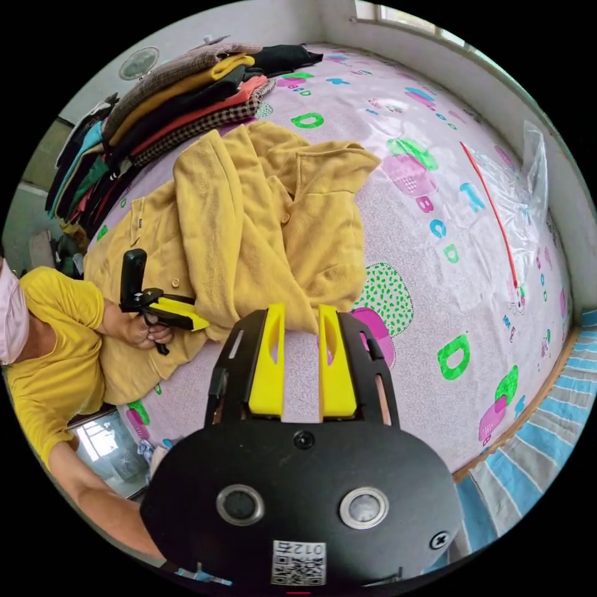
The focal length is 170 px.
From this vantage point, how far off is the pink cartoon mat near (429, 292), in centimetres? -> 35.2 cm.
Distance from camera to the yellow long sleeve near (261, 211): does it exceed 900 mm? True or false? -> False.
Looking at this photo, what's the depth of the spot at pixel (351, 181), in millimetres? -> 326 mm.
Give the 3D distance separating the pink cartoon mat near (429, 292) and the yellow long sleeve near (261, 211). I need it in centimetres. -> 44.2 cm.
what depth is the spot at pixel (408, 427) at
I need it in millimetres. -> 331 mm.
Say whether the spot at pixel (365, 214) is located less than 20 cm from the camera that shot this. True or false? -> False.
